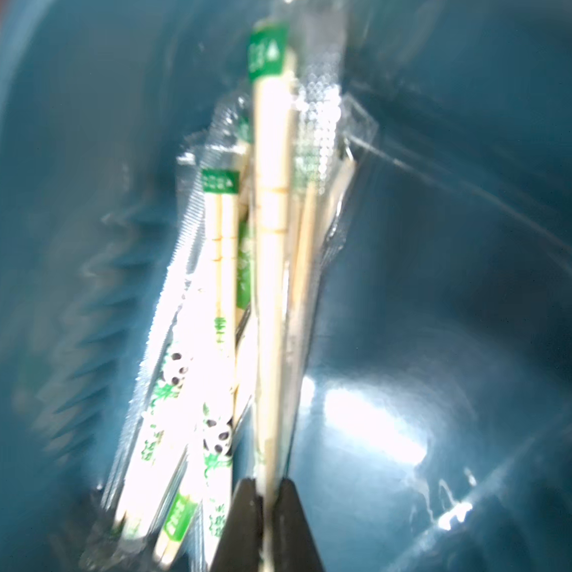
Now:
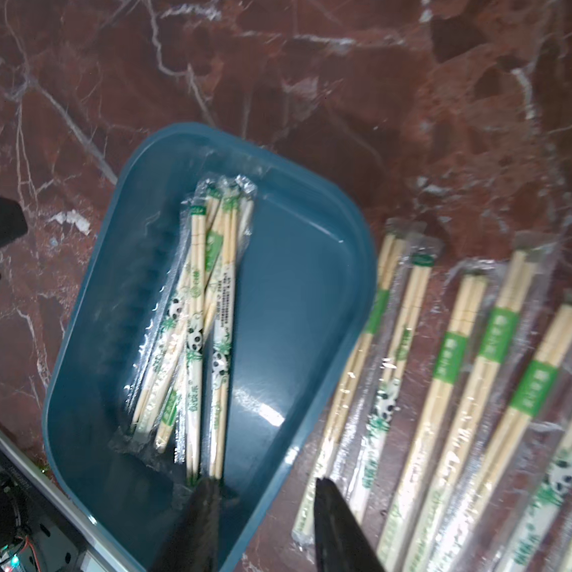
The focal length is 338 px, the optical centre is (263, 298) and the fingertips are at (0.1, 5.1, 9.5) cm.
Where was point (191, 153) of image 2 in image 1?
[196, 25]
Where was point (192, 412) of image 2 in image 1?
[213, 538]
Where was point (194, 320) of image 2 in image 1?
[216, 407]
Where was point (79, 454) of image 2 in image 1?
out of view
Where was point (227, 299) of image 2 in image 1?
[287, 375]
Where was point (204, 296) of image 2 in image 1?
[235, 358]
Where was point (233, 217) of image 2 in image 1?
[307, 200]
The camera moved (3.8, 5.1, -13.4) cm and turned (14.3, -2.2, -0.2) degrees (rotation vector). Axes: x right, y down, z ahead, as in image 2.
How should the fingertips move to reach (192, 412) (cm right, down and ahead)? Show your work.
Same point in image 1: (213, 538)
Lens distortion: small
Corrected for the turn = (213, 538) rotated by (-14.3, 2.2, 0.2) degrees = (214, 694)
Disparity in y = 694 − 412 = 282 px
Pixels from centre = 694 − 298 = 396 px
Depth = (focal length × move down − pixels from centre × move ahead) ÷ disparity = (338 × 5.1 − 396 × (-13.4)) ÷ 282 = (1723.8 − (-5306.4)) ÷ 282 = 7030.2 ÷ 282 = 24.9 cm
Right of the camera ≈ -5.2 cm
Down from the camera ≈ 7.8 cm
From the fingertips = (right, down, depth) − fingertips = (-5.2, 7.8, 24.9) − (0.1, 5.1, 9.5) = (-5.3, 2.7, 15.4) cm
Would closing now pinch that exact spot? no
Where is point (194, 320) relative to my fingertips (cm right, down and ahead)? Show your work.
Same point in image 1: (216, 407)
Lens distortion: small
Corrected for the turn = (216, 407) rotated by (-14.3, 2.2, 0.2) degrees = (224, 510)
Disparity in y = 510 − 320 = 190 px
Pixels from centre = 510 − 298 = 212 px
Depth = (focal length × move down − pixels from centre × move ahead) ÷ disparity = (338 × 5.1 − 212 × (-13.4)) ÷ 190 = (1723.8 − (-2840.8)) ÷ 190 = 4564.6 ÷ 190 = 24.0 cm
Right of the camera ≈ -4.9 cm
Down from the camera ≈ 1.4 cm
From the fingertips = (right, down, depth) − fingertips = (-4.9, 1.4, 24.0) − (0.1, 5.1, 9.5) = (-5.0, -3.7, 14.5) cm
Would closing now pinch that exact spot? no
